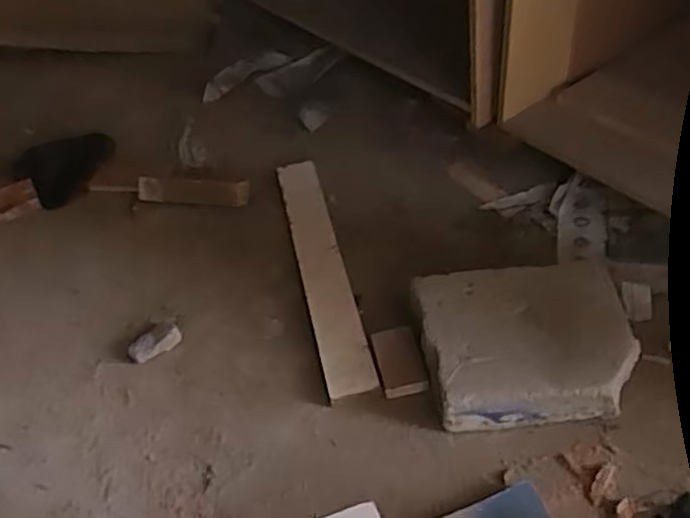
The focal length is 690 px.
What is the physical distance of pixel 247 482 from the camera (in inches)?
32.20

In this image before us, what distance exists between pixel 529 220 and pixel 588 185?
119 mm

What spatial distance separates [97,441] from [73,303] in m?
0.291

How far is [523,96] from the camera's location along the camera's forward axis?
1.260m

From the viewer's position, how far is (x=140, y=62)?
63.88 inches

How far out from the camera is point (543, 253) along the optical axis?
101.1 cm

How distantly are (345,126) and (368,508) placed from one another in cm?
92.7

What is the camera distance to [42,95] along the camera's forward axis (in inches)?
59.28

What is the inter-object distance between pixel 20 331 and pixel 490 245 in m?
0.727

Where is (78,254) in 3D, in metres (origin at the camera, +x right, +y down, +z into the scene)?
(-0.448, -0.008, 1.157)

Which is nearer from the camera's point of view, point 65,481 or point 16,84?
point 65,481

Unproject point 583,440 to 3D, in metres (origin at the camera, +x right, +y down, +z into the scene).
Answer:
(0.274, 0.208, 0.790)

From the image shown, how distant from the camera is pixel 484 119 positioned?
1247mm

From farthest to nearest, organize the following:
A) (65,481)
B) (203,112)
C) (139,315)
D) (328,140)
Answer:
(203,112) > (328,140) > (139,315) > (65,481)

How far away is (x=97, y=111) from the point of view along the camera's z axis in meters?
1.433

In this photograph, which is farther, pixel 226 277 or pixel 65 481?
pixel 226 277

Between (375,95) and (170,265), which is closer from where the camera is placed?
(170,265)

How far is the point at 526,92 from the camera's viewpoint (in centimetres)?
125.3

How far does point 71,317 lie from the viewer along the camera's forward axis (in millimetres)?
1069

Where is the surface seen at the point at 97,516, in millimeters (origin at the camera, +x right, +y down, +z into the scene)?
(-291, 303, 809)

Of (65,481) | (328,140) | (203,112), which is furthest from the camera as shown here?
(203,112)

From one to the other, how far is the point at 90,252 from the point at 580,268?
0.780m

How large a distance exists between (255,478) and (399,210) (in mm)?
517
